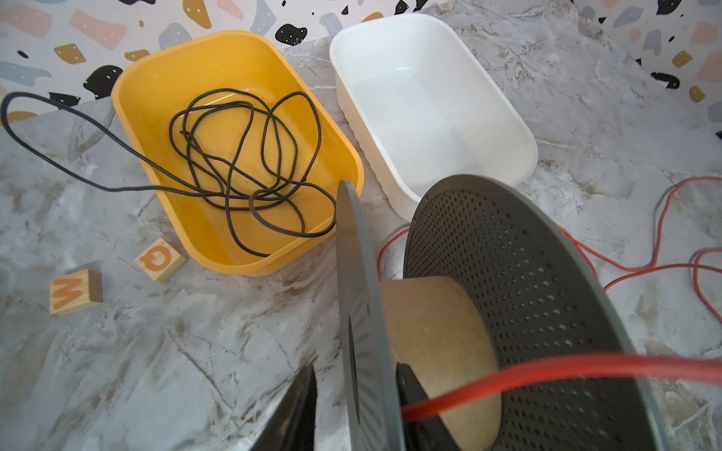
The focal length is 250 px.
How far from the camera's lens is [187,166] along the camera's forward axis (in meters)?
0.285

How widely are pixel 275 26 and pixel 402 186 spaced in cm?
31.5

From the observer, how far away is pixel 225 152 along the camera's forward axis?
297 mm

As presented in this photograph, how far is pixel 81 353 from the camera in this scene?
22.2cm

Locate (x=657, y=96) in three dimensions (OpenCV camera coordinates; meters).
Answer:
(0.484, -0.214, 0.408)

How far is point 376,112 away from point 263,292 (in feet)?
0.833

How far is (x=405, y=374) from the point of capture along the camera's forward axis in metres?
0.088

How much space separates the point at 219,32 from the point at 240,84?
5.2 centimetres

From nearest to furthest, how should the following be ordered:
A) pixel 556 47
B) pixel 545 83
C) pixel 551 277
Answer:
pixel 551 277 < pixel 545 83 < pixel 556 47

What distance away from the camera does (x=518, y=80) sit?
0.391 meters

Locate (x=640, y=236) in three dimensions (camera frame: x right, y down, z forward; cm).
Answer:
(35.5, -0.3, 31.6)

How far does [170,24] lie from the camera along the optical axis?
305 millimetres

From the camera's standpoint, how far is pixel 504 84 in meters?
0.385

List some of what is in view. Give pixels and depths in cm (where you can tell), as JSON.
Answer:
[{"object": "thin black cord", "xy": [256, 197]}, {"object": "yellow plastic tub", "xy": [234, 51], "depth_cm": 28.7}, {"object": "white plastic tub", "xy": [390, 42], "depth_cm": 32.9}]

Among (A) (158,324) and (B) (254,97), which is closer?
(A) (158,324)

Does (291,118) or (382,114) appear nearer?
(291,118)

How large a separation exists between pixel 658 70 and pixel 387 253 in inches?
24.80

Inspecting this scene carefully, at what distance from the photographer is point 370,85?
0.349 metres
